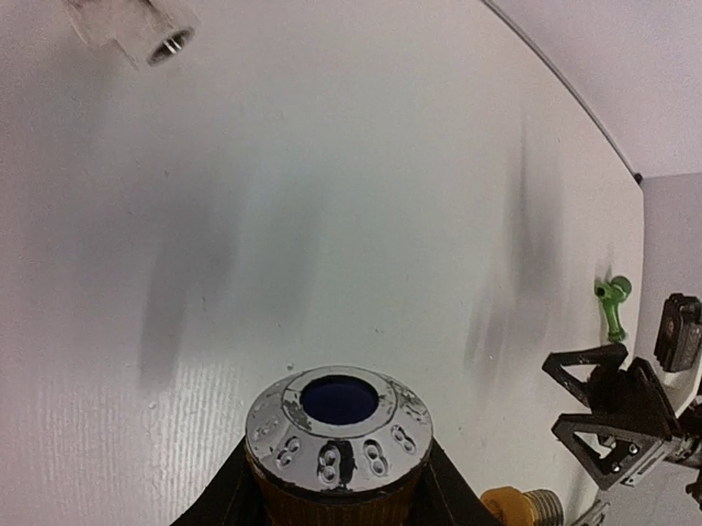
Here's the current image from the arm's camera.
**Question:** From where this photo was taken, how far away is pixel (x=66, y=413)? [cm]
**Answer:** It's roughly 13.9cm from the lens.

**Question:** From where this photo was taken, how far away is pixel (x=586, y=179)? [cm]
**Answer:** It's roughly 43.1cm from the lens.

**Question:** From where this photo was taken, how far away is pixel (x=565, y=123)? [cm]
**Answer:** It's roughly 40.1cm from the lens.

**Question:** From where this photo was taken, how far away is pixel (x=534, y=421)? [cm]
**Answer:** It's roughly 35.8cm from the lens.

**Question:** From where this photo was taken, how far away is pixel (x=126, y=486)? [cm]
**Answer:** It's roughly 15.2cm from the lens.

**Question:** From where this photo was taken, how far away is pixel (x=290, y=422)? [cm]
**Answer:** It's roughly 6.8cm from the lens.

